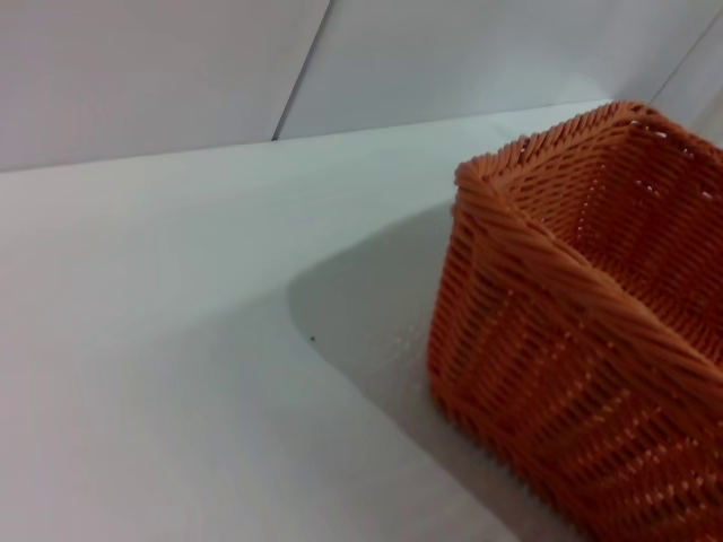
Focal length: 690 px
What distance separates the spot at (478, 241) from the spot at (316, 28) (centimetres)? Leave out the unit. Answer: 18.6
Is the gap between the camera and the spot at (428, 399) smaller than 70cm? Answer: yes
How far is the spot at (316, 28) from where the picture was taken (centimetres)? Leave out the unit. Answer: 35.9
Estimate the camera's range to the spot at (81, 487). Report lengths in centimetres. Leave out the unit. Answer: 19.6
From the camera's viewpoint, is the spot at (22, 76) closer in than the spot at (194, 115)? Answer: yes
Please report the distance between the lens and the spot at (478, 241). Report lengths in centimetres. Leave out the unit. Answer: 22.7
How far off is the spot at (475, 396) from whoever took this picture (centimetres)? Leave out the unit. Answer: 26.0
